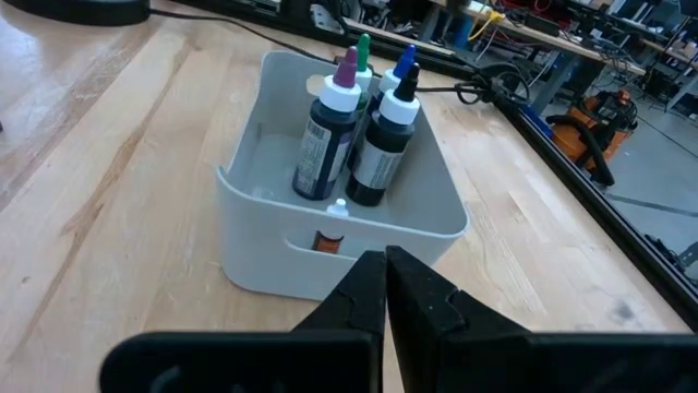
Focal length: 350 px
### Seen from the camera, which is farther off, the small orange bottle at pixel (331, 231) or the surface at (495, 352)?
the small orange bottle at pixel (331, 231)

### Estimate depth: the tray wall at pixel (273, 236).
roughly 18.0 cm

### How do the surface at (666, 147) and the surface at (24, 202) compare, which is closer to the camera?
the surface at (24, 202)

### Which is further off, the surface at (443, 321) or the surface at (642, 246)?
the surface at (642, 246)

